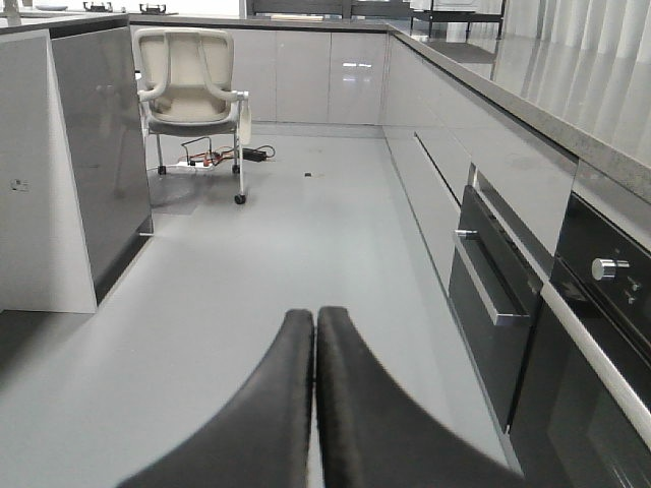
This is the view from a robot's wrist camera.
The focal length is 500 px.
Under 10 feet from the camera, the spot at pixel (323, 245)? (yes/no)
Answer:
yes
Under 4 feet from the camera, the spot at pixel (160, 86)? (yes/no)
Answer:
no
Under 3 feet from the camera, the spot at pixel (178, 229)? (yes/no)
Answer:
no
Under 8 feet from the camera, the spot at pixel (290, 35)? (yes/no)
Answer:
no
